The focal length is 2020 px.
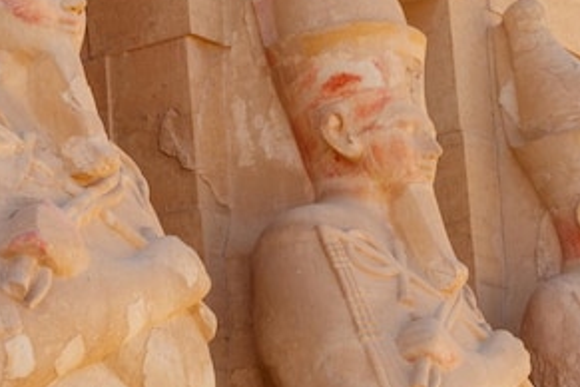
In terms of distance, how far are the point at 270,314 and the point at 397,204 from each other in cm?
53

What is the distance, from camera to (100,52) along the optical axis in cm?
557

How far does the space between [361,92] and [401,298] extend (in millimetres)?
628

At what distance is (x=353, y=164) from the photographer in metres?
5.33

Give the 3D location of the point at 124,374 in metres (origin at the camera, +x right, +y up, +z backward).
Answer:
(-0.33, -0.36, -4.07)

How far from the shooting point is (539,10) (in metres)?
6.71

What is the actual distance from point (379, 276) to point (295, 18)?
2.68 ft

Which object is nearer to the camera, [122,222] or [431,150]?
[122,222]

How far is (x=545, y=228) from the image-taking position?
259 inches

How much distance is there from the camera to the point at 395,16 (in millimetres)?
5317

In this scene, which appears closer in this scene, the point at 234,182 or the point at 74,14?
the point at 74,14

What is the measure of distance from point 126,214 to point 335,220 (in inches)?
39.2

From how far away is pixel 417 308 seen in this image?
502 cm

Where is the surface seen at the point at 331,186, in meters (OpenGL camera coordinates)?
(0.11, 0.02, -5.38)

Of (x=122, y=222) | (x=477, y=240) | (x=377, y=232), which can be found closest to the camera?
(x=122, y=222)

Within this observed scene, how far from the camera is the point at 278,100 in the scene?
5545mm

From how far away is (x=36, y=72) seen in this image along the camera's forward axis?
424 centimetres

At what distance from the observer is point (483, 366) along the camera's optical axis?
4988mm

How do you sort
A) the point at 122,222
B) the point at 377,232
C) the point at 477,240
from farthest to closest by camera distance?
the point at 477,240 → the point at 377,232 → the point at 122,222

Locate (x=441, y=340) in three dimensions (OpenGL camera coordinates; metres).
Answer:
(0.36, -0.35, -4.86)

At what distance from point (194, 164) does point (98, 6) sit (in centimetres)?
61

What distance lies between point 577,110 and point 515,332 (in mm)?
735

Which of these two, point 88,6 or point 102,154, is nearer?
point 102,154
